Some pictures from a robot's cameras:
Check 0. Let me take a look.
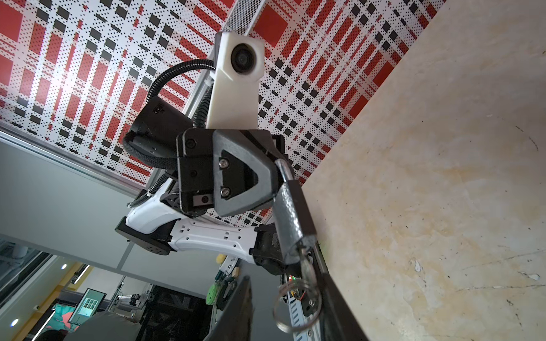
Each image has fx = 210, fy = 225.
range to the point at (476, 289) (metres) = 0.242
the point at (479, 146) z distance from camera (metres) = 0.307
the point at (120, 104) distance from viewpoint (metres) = 0.620
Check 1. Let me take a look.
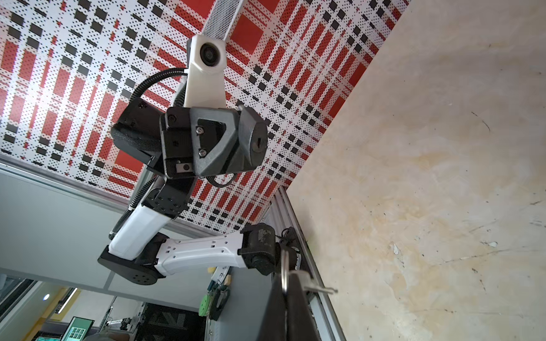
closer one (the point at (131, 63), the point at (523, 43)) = point at (523, 43)
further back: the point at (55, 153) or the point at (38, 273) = point at (38, 273)
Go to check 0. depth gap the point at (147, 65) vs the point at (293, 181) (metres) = 0.472
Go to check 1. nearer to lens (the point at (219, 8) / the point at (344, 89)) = point at (219, 8)
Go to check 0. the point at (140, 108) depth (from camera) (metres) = 0.629
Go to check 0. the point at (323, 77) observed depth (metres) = 0.637
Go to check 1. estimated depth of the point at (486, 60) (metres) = 0.321
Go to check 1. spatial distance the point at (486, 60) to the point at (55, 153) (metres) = 1.026
